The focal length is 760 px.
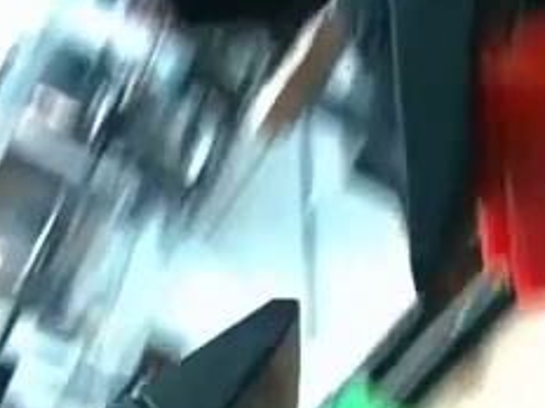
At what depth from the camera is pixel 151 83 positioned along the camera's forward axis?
411.0 cm

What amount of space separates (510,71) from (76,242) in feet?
13.832

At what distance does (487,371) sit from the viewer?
0.470 meters

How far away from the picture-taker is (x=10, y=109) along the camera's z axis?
406.1 cm

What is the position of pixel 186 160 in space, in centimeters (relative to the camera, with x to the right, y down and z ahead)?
(-43.6, -23.1, 418.7)

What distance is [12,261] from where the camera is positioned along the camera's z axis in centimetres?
414.2

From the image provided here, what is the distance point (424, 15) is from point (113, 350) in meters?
4.239

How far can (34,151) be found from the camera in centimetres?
410.0

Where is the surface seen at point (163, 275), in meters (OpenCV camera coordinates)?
(-0.568, 0.388, 4.250)

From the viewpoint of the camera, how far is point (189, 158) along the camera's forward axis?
4191 millimetres

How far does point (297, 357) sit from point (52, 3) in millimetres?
4213

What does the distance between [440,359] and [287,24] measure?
0.386m

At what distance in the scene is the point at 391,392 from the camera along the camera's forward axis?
524mm

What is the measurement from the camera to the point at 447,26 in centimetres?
8.9

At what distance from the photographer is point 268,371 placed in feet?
0.268

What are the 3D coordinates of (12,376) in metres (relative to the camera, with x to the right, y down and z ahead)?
(-1.237, 0.841, 3.918)
